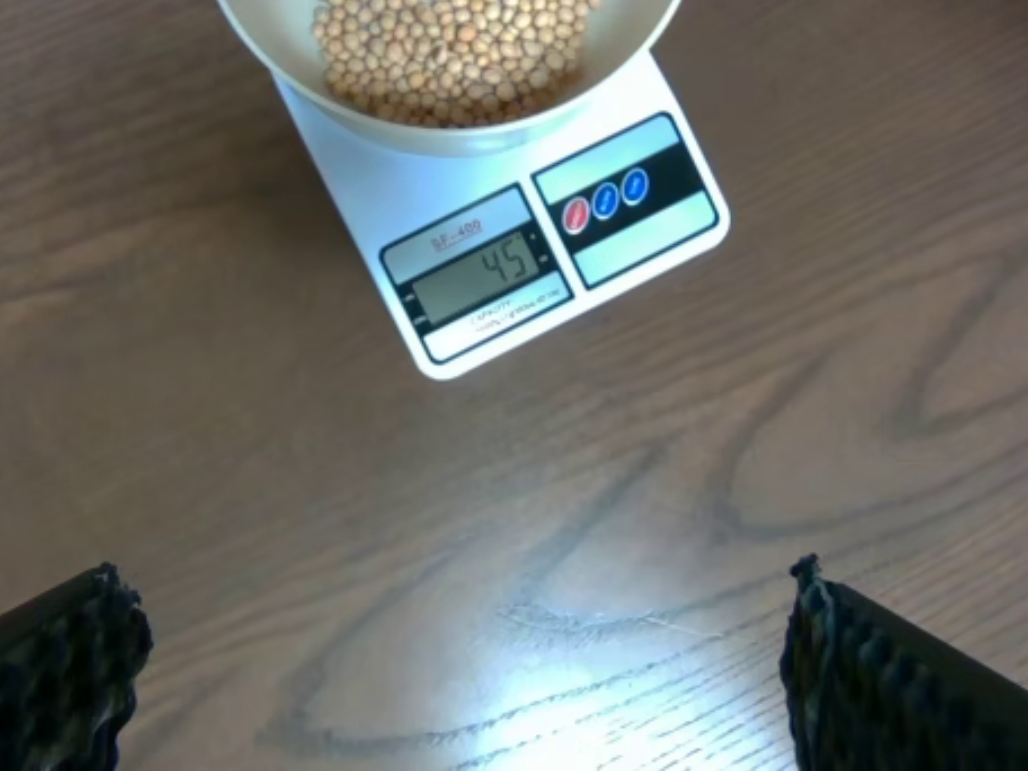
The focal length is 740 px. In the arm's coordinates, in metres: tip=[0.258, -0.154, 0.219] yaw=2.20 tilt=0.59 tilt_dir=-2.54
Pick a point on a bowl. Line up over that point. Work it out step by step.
Bowl: pixel (636, 30)
Going straight down, the gripper lands at: (457, 510)
Gap right in the picture ~ 0.059 m
Gap up in the picture ~ 0.169 m
Picture right, in the arm's axes = (cos(yaw), sin(yaw)) = (cos(2.20), sin(2.20)) = (-0.589, 0.808)
Picture up, in the arm's axes = (-sin(yaw), cos(yaw)) = (-0.808, -0.589)
Move = gap right * picture right + gap up * picture up = 0.059 * (-0.589, 0.808) + 0.169 * (-0.808, -0.589) = (-0.171, -0.052) m
Target = tip + move = (0.258, -0.154) + (-0.171, -0.052) = (0.087, -0.206) m
Length of the move = sqrt((-0.171)**2 + (-0.052)**2) = 0.179 m
Lined up to begin with (within 0.02 m)? 0.179 >= 0.02, so no
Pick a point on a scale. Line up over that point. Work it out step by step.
Scale: pixel (557, 231)
Going straight down, the gripper lands at: (457, 510)
Gap right in the picture ~ 0.040 m
Gap up in the picture ~ 0.120 m
Picture right, in the arm's axes = (cos(yaw), sin(yaw)) = (cos(2.20), sin(2.20)) = (-0.589, 0.808)
Picture up, in the arm's axes = (-sin(yaw), cos(yaw)) = (-0.808, -0.589)
Move = gap right * picture right + gap up * picture up = 0.040 * (-0.589, 0.808) + 0.120 * (-0.808, -0.589) = (-0.121, -0.038) m
Target = tip + move = (0.258, -0.154) + (-0.121, -0.038) = (0.137, -0.192) m
Length of the move = sqrt((-0.121)**2 + (-0.038)**2) = 0.127 m
Lined up to begin with (within 0.02 m)? 0.127 >= 0.02, so no
